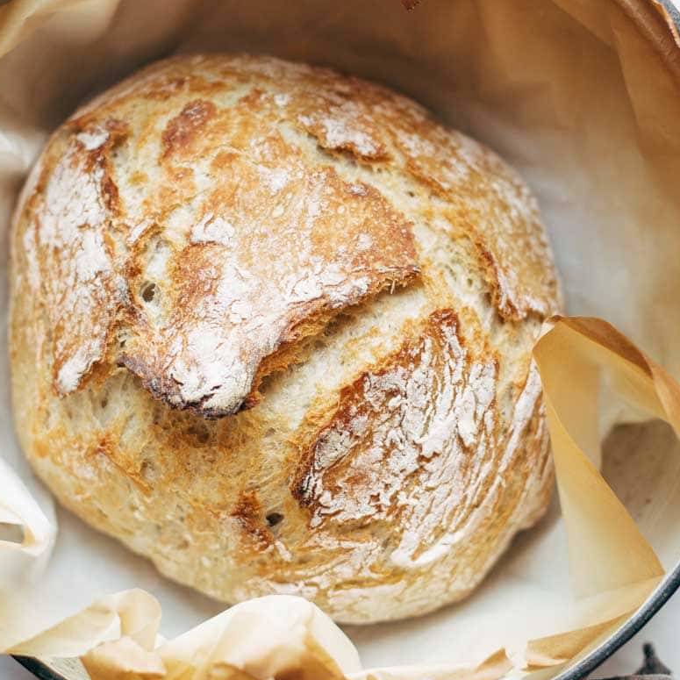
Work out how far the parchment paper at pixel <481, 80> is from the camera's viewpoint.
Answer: 0.605 m.
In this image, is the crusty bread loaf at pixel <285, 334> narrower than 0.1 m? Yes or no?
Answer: No.
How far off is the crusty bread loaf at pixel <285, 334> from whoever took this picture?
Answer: 0.536 m.
